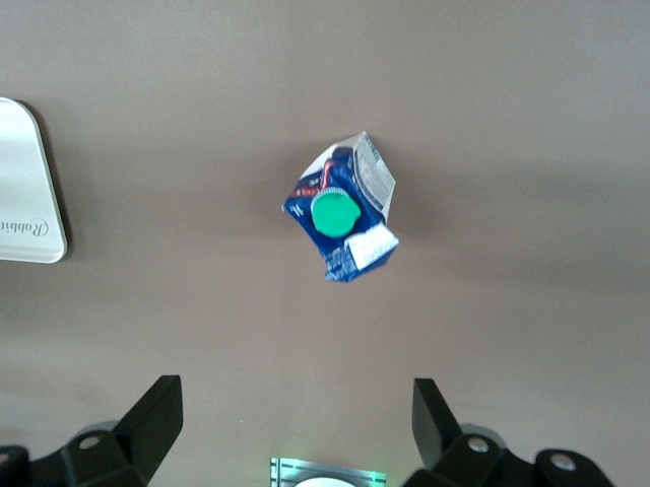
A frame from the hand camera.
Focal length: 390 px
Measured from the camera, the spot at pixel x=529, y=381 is 53.3 cm away.
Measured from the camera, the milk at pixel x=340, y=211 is 27.4 cm away.
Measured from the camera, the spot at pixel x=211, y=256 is 52.5 cm away.
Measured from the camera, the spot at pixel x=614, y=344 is 49.6 cm away.
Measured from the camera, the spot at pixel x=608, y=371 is 51.1 cm away.
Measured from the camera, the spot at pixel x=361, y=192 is 29.1 cm away.
